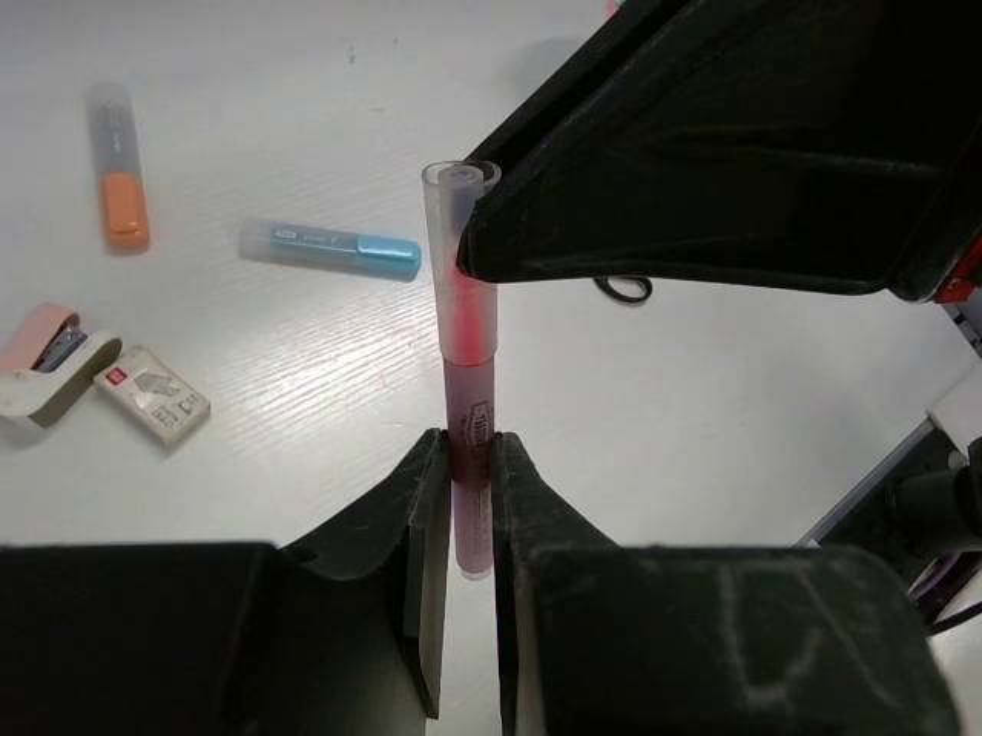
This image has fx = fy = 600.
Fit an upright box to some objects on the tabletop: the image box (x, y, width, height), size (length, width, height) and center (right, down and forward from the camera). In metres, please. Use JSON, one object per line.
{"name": "orange highlighter", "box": [86, 81, 64, 172], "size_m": [0.129, 0.026, 0.017], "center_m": [-0.234, -0.130, 0.375]}
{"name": "blue highlighter", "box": [239, 218, 183, 63], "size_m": [0.116, 0.025, 0.016], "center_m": [-0.106, -0.079, 0.403]}

